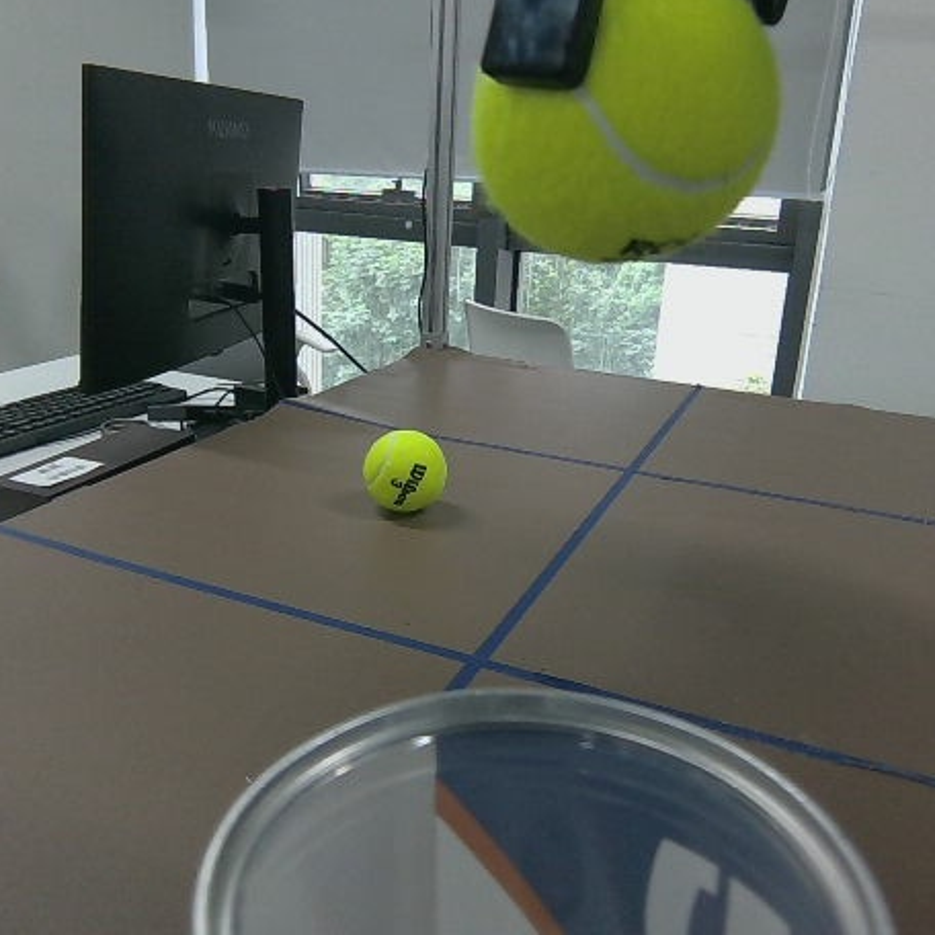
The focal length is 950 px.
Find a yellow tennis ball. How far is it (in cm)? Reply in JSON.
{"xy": [618, 167], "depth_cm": 20.1}
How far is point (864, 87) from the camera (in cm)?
213.4
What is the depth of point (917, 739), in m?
0.516
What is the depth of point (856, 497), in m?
0.877
